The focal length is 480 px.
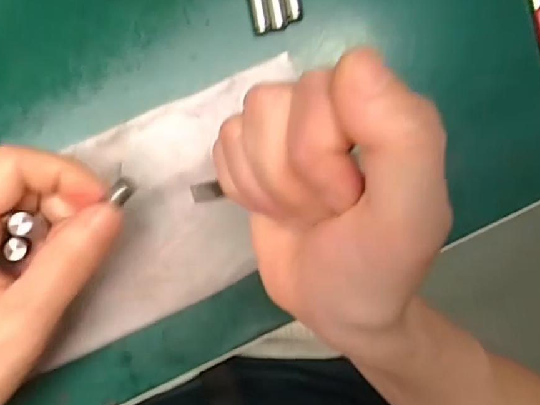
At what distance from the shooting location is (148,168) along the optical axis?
217mm

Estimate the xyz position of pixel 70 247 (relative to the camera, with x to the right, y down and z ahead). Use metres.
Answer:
(-0.071, 0.015, 0.166)

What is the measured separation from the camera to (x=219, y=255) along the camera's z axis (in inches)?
8.59

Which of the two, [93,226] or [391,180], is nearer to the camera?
[391,180]

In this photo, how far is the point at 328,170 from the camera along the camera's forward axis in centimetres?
13.3

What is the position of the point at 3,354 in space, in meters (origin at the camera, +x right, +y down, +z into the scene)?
(-0.086, 0.048, 0.152)

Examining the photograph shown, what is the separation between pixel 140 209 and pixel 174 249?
24mm

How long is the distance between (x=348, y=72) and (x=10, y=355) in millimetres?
136

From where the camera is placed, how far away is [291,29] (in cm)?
22.1

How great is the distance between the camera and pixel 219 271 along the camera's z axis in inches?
8.58

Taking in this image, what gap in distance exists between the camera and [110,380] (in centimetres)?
22.3

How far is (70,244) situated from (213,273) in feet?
0.23

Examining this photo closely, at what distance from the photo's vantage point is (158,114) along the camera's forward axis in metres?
0.21

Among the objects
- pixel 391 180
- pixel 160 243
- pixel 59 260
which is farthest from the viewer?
pixel 160 243

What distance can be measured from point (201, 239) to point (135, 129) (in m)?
0.06

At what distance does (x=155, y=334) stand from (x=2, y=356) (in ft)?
0.25

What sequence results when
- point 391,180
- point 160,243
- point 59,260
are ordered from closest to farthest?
point 391,180
point 59,260
point 160,243

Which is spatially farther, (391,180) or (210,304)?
(210,304)

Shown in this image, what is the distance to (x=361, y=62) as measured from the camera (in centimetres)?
12.1

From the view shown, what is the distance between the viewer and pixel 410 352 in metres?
0.17

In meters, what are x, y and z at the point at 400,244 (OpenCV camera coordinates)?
(0.032, 0.010, 0.129)

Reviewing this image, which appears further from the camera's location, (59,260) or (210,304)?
(210,304)

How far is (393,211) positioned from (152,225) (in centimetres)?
12.3
